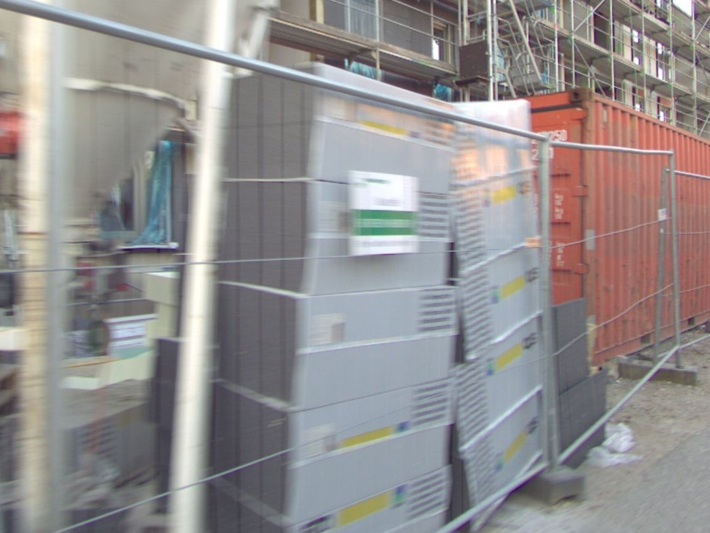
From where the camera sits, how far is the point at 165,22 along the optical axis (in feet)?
4.99

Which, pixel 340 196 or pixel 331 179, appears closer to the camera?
pixel 331 179

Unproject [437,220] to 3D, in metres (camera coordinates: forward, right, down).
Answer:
(2.99, 0.36, -0.20)

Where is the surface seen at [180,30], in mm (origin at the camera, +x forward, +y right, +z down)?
(1505, -428, -560)

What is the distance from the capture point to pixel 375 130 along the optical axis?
101 inches

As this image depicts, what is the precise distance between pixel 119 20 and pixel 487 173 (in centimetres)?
245

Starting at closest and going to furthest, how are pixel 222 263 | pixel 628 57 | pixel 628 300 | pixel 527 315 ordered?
pixel 222 263 < pixel 527 315 < pixel 628 300 < pixel 628 57

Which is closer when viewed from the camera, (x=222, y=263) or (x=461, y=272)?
(x=222, y=263)

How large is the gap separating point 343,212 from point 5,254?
743cm

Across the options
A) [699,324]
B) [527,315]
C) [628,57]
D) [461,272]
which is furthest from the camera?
[628,57]

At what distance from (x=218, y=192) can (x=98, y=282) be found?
1062mm

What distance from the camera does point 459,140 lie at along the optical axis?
317 centimetres

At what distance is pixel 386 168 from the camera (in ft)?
8.74

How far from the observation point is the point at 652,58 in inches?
1110

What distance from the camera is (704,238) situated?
9755 mm

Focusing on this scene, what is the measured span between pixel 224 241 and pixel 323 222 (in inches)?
18.9

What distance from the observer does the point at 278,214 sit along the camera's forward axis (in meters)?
2.03

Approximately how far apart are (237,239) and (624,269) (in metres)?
5.54

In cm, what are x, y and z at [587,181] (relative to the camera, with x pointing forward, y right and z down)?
(639, 212, -78)

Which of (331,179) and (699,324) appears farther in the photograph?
(699,324)

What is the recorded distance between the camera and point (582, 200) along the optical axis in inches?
254

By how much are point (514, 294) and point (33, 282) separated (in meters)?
5.13

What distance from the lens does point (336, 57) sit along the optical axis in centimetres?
217
